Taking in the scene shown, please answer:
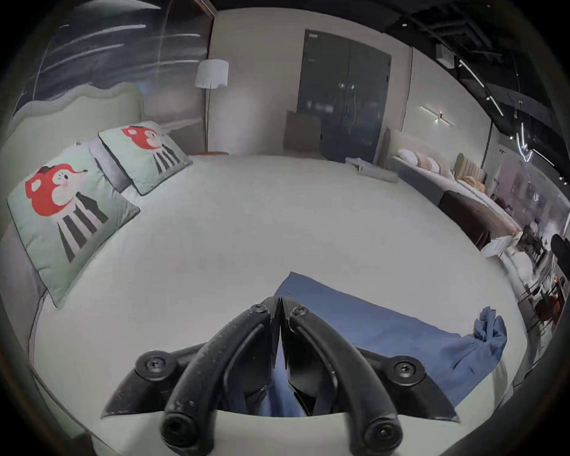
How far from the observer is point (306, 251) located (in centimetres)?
37.5

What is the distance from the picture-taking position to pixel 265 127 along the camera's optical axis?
7.241 ft

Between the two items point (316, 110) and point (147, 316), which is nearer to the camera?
point (147, 316)

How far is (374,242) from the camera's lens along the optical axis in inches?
16.47

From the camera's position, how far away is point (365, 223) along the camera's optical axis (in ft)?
1.612

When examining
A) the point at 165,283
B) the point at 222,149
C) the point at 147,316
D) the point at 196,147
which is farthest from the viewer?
the point at 222,149

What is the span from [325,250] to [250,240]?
175mm

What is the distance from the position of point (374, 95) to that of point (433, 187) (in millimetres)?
1733

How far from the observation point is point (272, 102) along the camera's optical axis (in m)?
2.005

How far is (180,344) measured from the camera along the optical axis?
184mm

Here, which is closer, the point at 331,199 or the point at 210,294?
the point at 210,294

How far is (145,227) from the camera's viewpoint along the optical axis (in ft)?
1.256

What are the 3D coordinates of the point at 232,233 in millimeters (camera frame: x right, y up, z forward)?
(-128, -13, 403)

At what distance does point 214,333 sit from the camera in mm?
211

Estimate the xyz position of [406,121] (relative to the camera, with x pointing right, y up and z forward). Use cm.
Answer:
(215.4, 188.3, 210.6)

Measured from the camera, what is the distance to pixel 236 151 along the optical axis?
7.672 ft

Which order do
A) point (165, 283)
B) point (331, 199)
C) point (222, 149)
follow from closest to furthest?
point (165, 283)
point (331, 199)
point (222, 149)

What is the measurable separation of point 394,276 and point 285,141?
64.51 inches

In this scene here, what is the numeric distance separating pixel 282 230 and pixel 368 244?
0.747 feet

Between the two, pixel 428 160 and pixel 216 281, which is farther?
pixel 428 160

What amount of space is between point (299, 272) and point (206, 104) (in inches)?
106.85

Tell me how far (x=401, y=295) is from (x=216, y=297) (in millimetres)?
363

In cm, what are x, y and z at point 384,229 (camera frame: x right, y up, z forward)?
(31.1, -0.4, 47.5)
